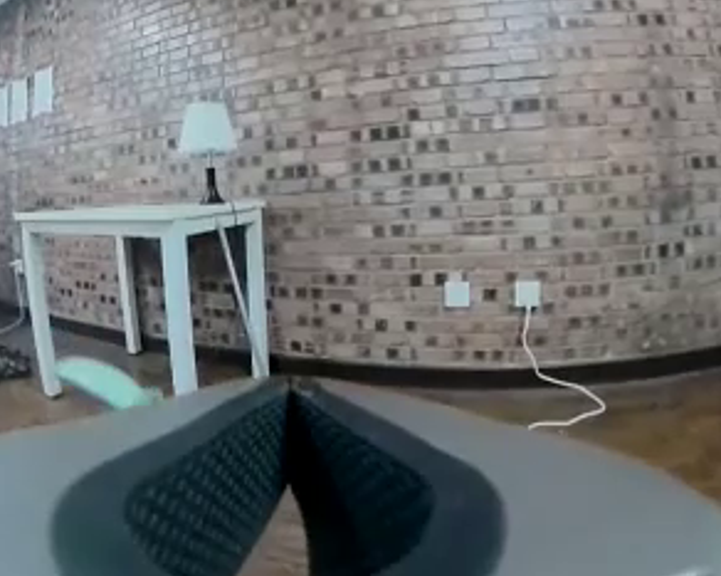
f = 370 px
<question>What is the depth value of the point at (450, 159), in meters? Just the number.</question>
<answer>1.27</answer>
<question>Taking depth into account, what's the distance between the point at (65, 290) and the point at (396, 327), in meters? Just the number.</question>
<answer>1.82</answer>
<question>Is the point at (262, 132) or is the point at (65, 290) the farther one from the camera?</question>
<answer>point at (65, 290)</answer>
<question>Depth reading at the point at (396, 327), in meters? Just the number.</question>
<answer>1.46</answer>
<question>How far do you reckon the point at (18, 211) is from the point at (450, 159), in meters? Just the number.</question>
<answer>2.50</answer>
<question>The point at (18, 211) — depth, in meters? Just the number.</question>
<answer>1.71</answer>
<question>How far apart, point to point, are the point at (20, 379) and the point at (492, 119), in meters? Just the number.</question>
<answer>2.19</answer>
